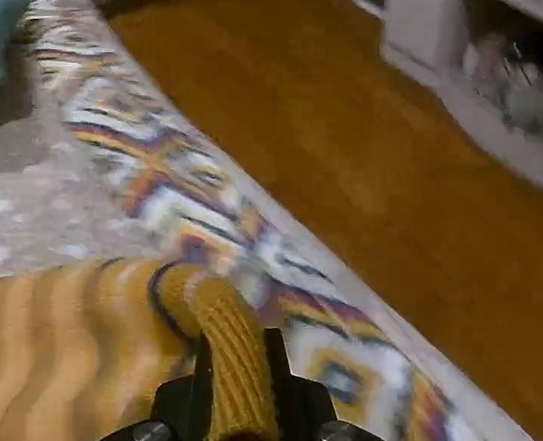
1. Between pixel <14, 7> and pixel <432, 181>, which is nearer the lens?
pixel <14, 7>
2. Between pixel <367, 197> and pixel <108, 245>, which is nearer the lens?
pixel <108, 245>
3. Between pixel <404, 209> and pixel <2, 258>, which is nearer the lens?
pixel <2, 258>
